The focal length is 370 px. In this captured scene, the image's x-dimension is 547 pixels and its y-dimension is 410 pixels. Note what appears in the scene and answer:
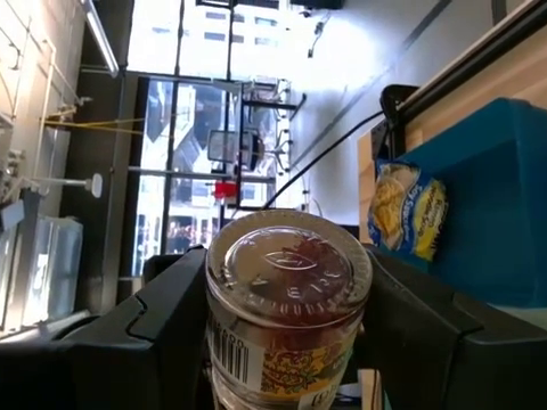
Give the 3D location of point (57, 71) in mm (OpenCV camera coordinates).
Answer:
(-2454, -1521, 4060)

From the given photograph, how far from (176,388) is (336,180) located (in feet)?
10.342

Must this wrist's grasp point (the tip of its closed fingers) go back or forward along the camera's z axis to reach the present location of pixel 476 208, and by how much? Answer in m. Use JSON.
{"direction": "forward", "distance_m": 0.345}

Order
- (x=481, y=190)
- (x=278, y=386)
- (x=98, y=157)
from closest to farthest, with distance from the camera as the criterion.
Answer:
(x=278, y=386) < (x=481, y=190) < (x=98, y=157)

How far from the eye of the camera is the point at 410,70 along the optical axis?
221.5 centimetres

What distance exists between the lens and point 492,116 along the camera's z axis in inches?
14.40

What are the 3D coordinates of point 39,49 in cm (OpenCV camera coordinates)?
(-244.4, -162.4, 371.2)

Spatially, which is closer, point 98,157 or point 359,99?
point 359,99

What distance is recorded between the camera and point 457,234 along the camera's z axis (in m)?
0.487

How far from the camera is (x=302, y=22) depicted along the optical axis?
4604 millimetres

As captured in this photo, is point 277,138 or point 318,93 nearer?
point 318,93

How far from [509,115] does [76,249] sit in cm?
470.4

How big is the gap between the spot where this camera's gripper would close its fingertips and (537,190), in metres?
0.296

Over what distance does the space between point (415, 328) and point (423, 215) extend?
44.9 cm

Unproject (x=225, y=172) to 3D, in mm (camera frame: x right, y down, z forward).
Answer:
(-609, -405, 4615)

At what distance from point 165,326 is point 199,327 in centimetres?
2.5

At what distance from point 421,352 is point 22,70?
4391mm

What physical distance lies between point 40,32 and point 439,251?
178.01 inches

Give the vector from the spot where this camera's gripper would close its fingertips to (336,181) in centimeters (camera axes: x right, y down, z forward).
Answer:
(52.2, -21.5, 305.3)

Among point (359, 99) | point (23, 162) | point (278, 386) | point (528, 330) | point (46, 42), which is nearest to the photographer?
point (528, 330)

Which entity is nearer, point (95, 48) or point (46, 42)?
point (46, 42)

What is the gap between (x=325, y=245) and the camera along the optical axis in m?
0.099

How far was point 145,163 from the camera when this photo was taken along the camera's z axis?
450.4 centimetres

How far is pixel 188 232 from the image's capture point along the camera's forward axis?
4492mm

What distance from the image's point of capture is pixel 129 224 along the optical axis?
442.0 cm

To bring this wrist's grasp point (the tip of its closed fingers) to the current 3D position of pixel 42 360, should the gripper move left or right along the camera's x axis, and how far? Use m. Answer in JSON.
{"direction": "left", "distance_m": 0.026}

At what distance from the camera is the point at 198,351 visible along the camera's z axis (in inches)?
3.41
